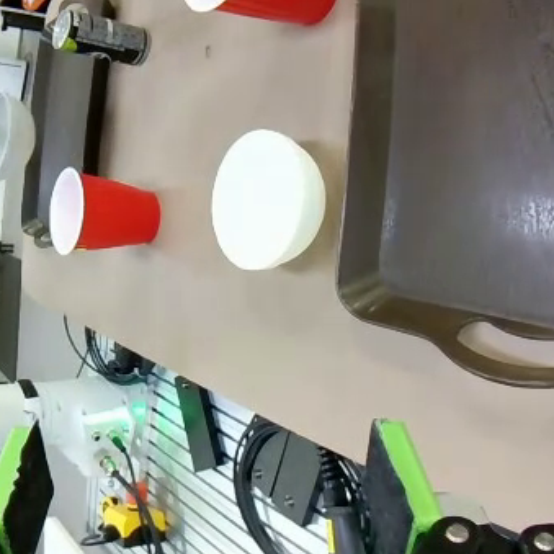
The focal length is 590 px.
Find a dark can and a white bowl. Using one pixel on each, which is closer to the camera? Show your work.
Dark can: at (84, 33), depth ≈ 66.8 cm
White bowl: at (268, 188), depth ≈ 45.5 cm
Compare the depths: 45.5 < 66.8
Closer to the camera: white bowl
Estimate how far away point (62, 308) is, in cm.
93.4
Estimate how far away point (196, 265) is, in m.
0.62
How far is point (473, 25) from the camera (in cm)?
34.2
